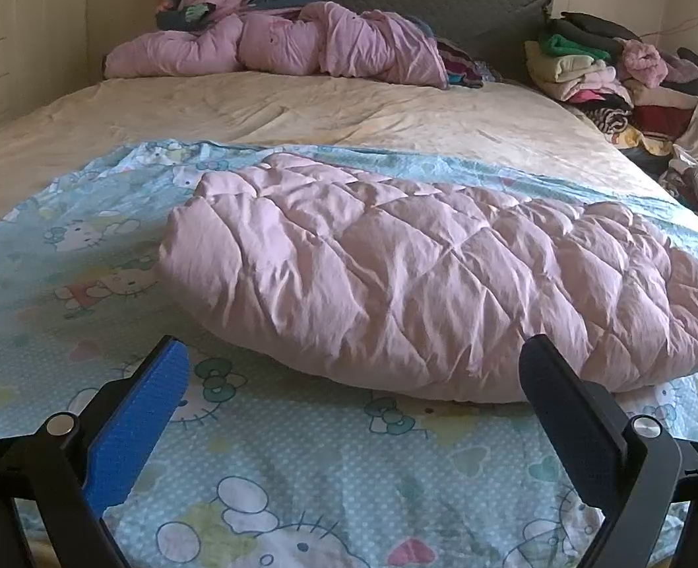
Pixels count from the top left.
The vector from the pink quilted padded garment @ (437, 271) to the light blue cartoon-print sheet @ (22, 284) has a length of 44 centimeters.
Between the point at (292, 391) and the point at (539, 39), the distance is 216 centimeters.
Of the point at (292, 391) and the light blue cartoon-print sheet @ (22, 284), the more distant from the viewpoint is the light blue cartoon-print sheet @ (22, 284).
